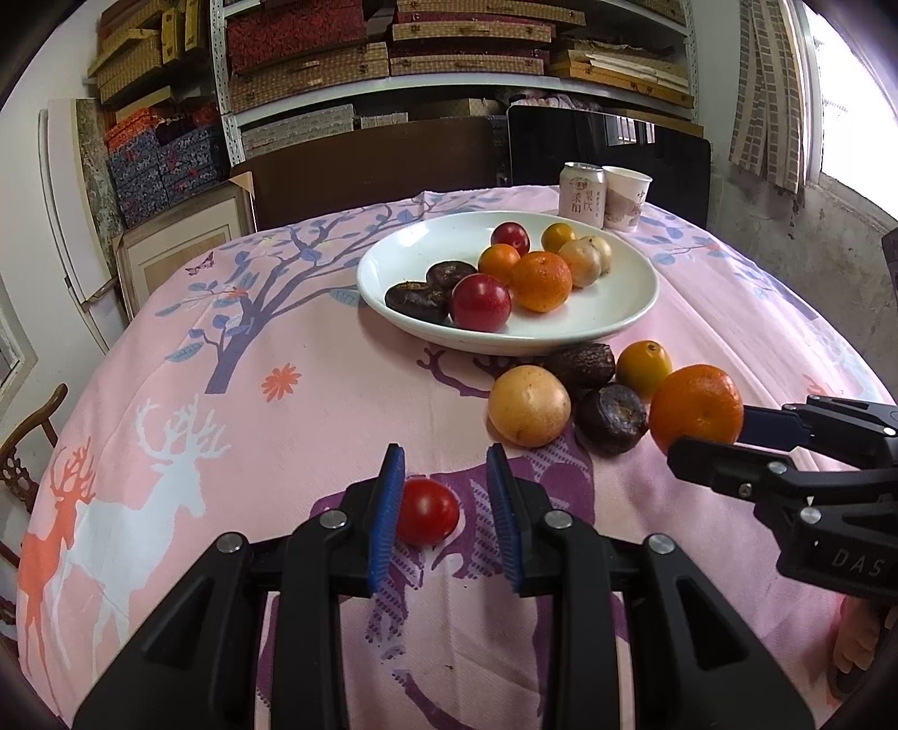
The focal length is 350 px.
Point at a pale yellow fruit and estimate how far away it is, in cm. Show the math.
Position in the image: (529, 406)
Edges: (510, 369), (547, 444)
Span in pixels = sqrt((547 - 510)^2 + (444 - 369)^2) = 84 px
Real span: about 4.3 cm
Depth = focal length * real span / span in pixels = 350 * 4.3 / 84 = 17.9 cm
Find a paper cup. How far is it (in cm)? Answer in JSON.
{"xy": [627, 198], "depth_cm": 37.7}
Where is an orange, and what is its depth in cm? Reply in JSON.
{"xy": [696, 409], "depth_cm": 11.0}
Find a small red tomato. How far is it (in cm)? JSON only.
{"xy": [428, 511], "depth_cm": 13.1}
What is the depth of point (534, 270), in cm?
23.2
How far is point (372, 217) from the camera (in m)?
0.483
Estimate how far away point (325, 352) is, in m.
0.247
